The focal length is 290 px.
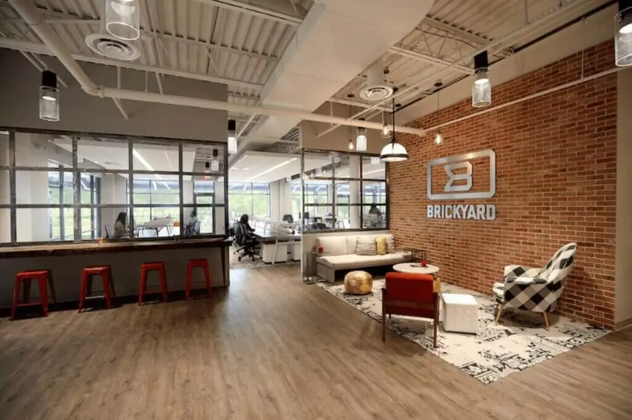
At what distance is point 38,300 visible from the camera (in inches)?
182

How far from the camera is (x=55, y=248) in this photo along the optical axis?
168 inches

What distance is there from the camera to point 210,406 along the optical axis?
7.37 feet

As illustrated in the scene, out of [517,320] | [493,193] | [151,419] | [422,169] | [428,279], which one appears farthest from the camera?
[422,169]

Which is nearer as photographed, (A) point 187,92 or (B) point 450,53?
(B) point 450,53

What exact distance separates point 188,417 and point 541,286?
3847 millimetres

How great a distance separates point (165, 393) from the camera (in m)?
2.40

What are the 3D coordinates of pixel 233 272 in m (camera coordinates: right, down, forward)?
(-1.93, 1.45, 6.85)

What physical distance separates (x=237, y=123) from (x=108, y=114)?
344 centimetres

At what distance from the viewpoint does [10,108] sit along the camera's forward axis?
14.4 ft

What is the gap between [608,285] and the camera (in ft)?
11.5

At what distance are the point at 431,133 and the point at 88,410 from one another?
21.1ft

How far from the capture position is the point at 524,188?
4.36 metres

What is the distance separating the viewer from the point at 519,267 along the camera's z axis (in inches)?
163

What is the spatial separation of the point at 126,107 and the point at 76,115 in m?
0.73

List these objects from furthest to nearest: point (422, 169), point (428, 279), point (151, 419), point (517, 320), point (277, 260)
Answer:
point (277, 260) → point (422, 169) → point (517, 320) → point (428, 279) → point (151, 419)

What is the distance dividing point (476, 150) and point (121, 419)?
5760 millimetres

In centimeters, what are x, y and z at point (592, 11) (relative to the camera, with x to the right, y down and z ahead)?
(322, -231, 340)

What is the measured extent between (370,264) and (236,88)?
442 cm

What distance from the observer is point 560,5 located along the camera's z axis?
8.95ft

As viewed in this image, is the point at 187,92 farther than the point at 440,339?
Yes

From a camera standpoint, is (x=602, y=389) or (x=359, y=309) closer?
(x=602, y=389)

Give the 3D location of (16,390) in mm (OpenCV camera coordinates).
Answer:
(-2497, 1507, 2443)
